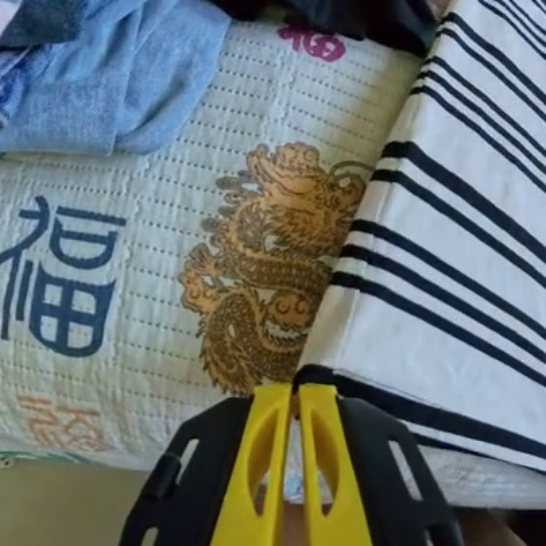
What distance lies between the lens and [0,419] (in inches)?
8.43

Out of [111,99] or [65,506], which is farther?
[65,506]

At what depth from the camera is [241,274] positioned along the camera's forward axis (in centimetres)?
23.4

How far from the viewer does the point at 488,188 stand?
26.8 cm

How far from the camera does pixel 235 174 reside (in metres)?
0.242

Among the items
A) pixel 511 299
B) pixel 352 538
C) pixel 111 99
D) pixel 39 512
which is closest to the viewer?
pixel 352 538

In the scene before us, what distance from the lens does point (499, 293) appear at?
25.0 centimetres

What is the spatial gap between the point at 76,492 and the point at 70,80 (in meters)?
0.946

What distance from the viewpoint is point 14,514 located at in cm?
70.7

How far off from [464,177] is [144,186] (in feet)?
0.725

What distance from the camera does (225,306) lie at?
23.1 cm

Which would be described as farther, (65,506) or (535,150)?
(65,506)

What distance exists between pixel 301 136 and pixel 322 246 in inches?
3.02

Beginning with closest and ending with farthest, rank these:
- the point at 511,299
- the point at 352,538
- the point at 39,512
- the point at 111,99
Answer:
1. the point at 352,538
2. the point at 111,99
3. the point at 511,299
4. the point at 39,512

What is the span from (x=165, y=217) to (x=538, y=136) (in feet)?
1.086

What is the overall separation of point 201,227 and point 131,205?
46 millimetres

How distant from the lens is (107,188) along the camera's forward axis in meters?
0.231

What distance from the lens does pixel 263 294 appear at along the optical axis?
0.237 m

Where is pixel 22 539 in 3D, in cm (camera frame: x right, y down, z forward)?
(-69.4, 64.4, 69.4)

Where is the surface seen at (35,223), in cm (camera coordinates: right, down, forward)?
(-15.2, -4.0, 22.3)

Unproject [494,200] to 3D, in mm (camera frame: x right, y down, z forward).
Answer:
(169, -65, 267)

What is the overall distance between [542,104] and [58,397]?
47.9 centimetres

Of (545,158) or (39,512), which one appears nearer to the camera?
(545,158)
